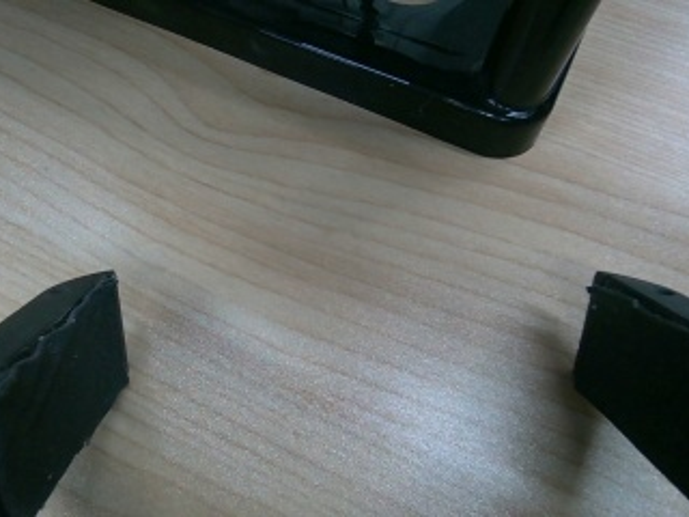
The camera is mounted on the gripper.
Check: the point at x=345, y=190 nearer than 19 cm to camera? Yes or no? yes
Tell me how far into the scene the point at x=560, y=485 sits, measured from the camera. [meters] That's 0.090 m.
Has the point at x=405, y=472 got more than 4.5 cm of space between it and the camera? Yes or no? yes
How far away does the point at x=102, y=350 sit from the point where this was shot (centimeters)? Roughly 7.4 cm.
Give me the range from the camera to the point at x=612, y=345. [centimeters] Roughly 8.1 cm from the viewpoint.
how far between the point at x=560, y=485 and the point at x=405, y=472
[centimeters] It comes to 2.9 cm.
